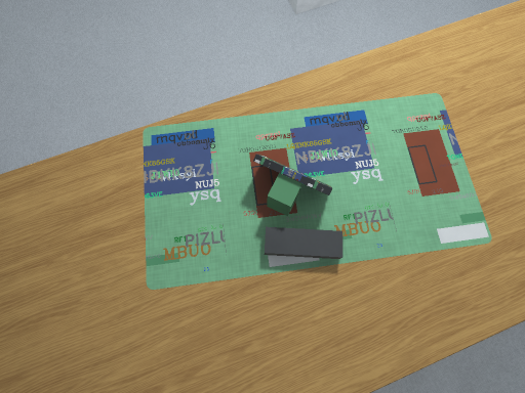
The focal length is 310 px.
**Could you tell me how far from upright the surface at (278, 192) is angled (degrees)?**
89

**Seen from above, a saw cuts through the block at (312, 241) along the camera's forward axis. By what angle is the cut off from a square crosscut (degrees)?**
3

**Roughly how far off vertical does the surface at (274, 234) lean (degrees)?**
90

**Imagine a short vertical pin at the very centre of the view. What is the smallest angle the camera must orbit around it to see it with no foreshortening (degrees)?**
72

